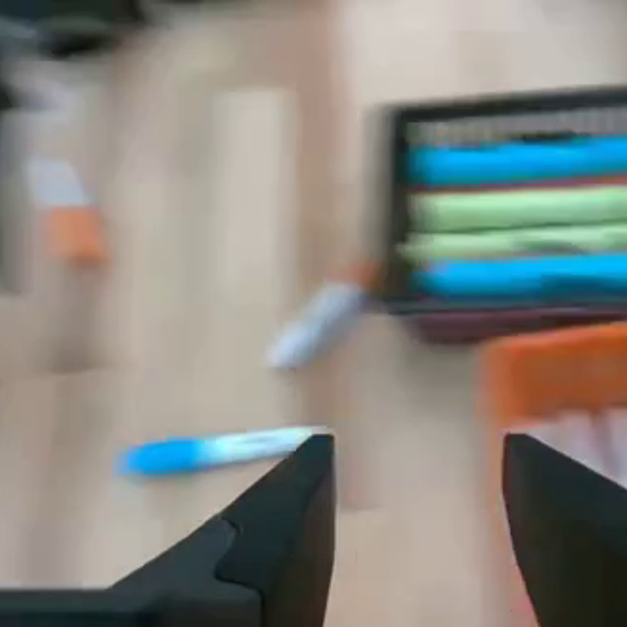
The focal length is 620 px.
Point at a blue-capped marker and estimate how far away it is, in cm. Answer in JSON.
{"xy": [180, 455], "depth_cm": 26.5}
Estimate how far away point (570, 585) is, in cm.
7.9
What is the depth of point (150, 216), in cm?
34.7
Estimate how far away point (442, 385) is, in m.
0.27
